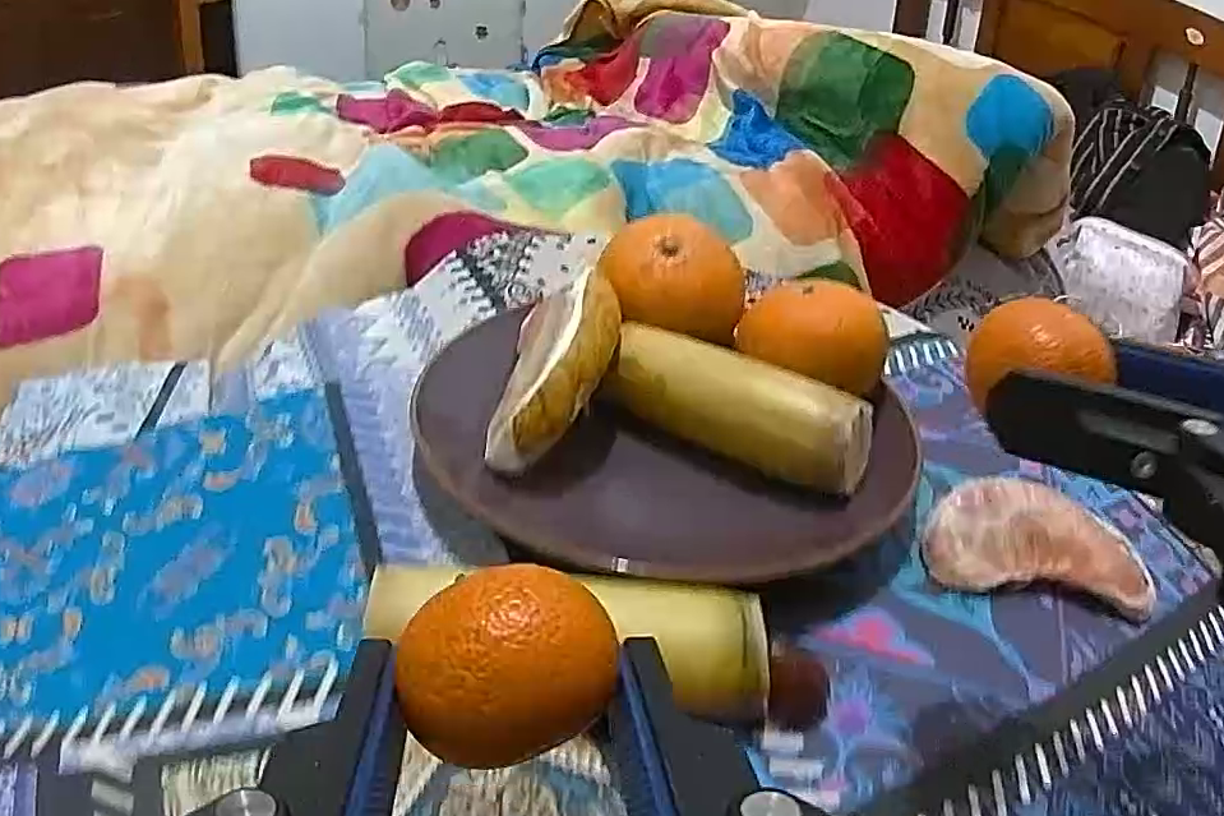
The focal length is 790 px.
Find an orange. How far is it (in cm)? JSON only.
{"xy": [506, 663], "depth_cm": 10.2}
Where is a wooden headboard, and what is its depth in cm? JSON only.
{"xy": [1094, 12], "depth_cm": 93.8}
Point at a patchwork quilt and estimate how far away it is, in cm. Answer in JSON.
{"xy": [87, 225], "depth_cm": 52.3}
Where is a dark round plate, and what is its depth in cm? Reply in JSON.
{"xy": [619, 501], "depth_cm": 26.9}
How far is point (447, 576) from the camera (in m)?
0.208
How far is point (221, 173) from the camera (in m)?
0.576
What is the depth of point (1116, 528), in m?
0.258
